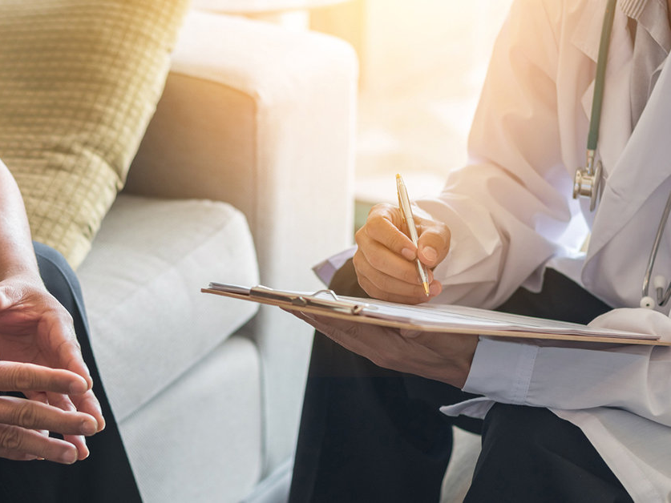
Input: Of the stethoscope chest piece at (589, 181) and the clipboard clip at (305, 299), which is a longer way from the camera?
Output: stethoscope chest piece
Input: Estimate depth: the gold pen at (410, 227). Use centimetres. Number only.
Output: 131.7
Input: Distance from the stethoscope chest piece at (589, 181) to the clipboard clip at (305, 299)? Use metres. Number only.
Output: 0.394
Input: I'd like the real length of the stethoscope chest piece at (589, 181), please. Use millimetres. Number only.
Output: 61
